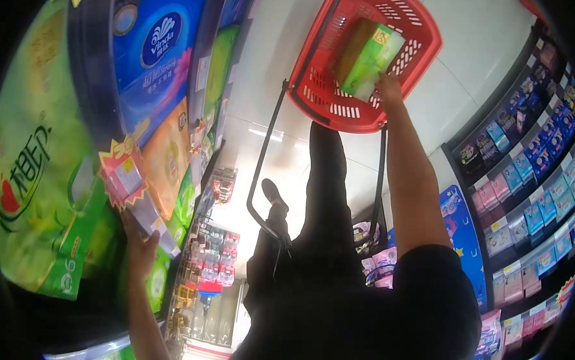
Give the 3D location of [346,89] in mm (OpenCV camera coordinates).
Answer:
(183, -284, 555)

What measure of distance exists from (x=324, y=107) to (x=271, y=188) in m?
0.739

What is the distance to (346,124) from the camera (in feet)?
1.915

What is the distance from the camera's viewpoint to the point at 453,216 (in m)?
0.759

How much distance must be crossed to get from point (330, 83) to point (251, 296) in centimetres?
80.7

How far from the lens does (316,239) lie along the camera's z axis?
52.4 centimetres

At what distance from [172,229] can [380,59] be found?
0.916 m

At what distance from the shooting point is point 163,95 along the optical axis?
0.308 meters

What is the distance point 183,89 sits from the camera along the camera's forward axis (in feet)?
1.313

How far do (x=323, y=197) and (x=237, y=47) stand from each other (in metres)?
0.622

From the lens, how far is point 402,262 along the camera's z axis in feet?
0.701

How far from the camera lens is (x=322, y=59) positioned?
2.261 feet

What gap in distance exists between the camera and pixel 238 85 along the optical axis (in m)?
0.897

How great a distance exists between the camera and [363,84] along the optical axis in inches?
20.86

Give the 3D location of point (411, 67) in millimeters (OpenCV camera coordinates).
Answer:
(347, -317, 409)

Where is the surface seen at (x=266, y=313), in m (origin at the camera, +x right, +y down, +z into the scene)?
(-0.059, 0.371, 0.457)
